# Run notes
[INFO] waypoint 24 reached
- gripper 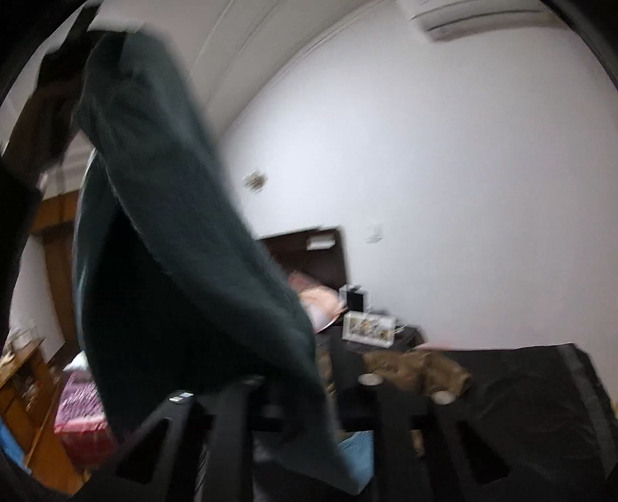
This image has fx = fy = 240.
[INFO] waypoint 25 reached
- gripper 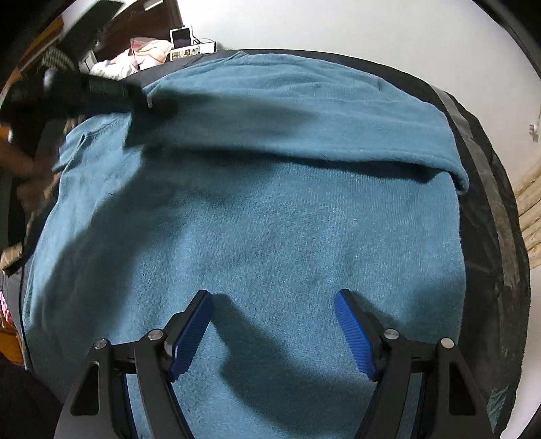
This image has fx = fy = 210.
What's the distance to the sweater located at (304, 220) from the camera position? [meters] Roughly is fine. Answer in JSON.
{"result_m": 0.13}
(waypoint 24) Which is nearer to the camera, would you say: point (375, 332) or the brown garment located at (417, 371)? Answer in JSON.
{"result": "brown garment located at (417, 371)"}
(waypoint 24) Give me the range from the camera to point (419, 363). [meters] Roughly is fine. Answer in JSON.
{"result_m": 0.57}
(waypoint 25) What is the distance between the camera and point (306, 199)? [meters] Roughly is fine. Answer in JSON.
{"result_m": 0.14}
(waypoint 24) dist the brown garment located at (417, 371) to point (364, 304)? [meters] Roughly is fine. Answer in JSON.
{"result_m": 0.76}
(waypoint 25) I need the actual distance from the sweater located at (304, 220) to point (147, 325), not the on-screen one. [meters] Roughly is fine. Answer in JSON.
{"result_m": 0.13}
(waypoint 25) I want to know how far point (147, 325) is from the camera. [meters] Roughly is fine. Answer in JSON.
{"result_m": 0.11}
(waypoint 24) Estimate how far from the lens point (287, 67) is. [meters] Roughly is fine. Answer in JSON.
{"result_m": 1.67}
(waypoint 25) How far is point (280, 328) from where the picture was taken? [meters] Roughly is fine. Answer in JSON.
{"result_m": 0.11}
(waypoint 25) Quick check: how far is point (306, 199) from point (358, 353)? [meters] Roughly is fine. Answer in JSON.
{"result_m": 0.10}
